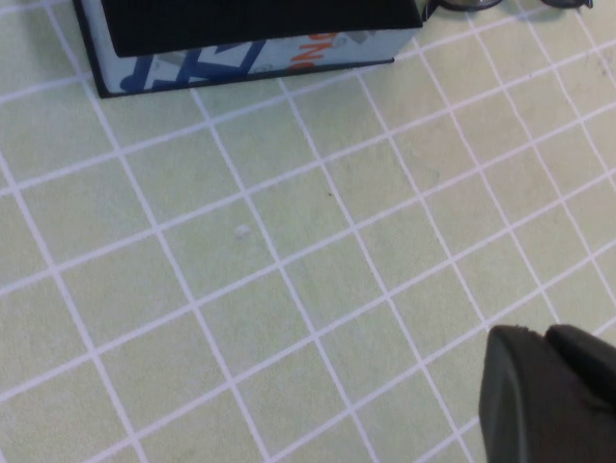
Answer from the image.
(1) How far back from the case at (251, 26) is the spot at (302, 75) along the optical axis? (in inches)
Solution: 1.9
(2) Range to the spot at (389, 292)? (in inches)
Solution: 13.0
(3) how far is it the spot at (389, 292) to the case at (251, 26)
(in inches)
Solution: 5.9
(4) Depth to the spot at (146, 222), please. (in inches)
Solution: 11.5
(5) The spot at (302, 75) and the spot at (213, 314): distance? (in inches)
Solution: 5.6
(6) How far off is the spot at (253, 243) from the spot at (222, 163)? (in inches)
Solution: 1.7
(7) Report the depth value at the spot at (253, 243). (in inches)
Solution: 12.1
